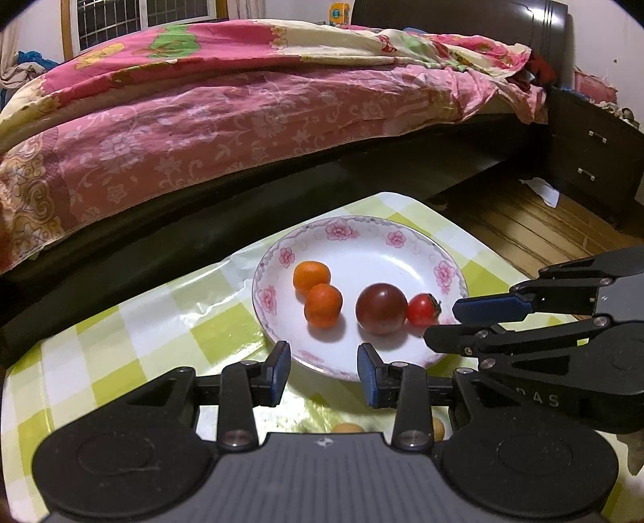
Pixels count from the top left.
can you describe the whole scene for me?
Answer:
a black gripper reaches over a table with a checked cloth, where a flowery plate holds a few small round tomato-like fruits. behind it is a bed with colourful floral bedding, and a dark bedside cabinet stands to the right on a wooden floor.
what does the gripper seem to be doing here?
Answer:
handling small tomatoes on a plate
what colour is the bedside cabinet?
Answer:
the bedside cabinet is a very dark brown, almost black.
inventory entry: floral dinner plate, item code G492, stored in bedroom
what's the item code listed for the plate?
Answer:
G492
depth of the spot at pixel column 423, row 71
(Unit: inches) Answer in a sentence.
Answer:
The spot at pixel column 423, row 71 sits about 16.6 in away.
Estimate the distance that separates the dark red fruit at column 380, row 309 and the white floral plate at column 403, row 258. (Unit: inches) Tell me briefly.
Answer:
Looks like 3.6 in.
